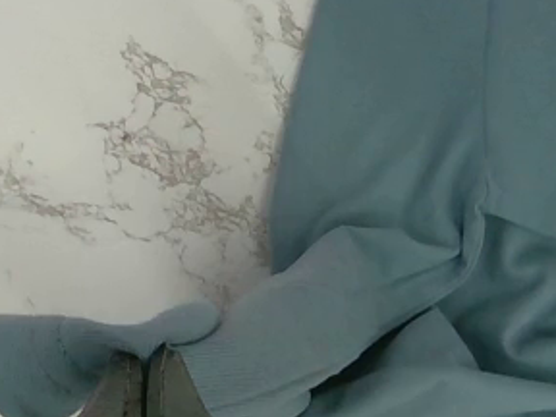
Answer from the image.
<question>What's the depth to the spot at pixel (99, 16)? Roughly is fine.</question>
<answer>443 millimeters</answer>
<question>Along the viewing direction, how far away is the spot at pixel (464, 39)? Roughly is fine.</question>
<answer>442 millimeters</answer>
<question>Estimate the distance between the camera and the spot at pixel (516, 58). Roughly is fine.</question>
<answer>441 millimeters</answer>
